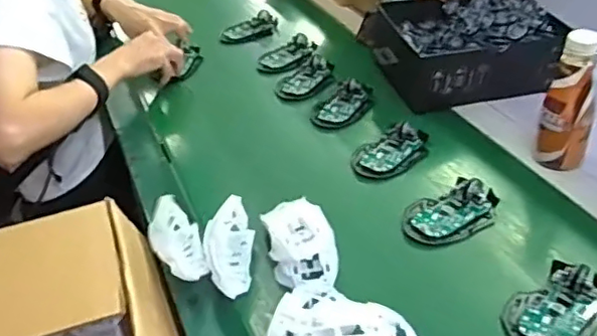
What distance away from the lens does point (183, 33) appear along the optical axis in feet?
3.534

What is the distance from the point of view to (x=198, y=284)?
636 mm

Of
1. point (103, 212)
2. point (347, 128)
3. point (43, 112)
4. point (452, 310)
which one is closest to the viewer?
point (452, 310)

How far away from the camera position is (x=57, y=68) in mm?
888

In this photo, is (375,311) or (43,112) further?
(43,112)

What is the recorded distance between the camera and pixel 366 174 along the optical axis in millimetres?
775

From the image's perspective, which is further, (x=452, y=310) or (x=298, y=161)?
(x=298, y=161)

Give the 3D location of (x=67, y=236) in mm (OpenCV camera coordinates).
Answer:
(-246, 73, 644)

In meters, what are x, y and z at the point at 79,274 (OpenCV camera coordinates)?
(-0.221, 0.107, 0.610)

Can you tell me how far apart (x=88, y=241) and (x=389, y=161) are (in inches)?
14.71

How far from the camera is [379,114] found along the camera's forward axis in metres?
0.965

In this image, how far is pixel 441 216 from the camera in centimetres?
68.5

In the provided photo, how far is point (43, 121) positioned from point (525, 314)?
0.599m

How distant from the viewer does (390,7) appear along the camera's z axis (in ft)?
3.244

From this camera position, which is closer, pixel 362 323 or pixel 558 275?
pixel 362 323

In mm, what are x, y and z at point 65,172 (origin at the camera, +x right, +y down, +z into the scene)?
(-394, 8, 1024)

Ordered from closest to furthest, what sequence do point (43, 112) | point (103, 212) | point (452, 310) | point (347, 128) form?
1. point (452, 310)
2. point (103, 212)
3. point (43, 112)
4. point (347, 128)

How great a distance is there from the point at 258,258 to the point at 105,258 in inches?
6.28

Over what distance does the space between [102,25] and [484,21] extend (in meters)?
0.681

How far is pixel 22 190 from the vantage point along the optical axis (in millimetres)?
1047

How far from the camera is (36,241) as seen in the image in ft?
2.120

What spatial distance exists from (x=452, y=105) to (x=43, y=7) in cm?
59.3

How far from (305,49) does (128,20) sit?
318 mm
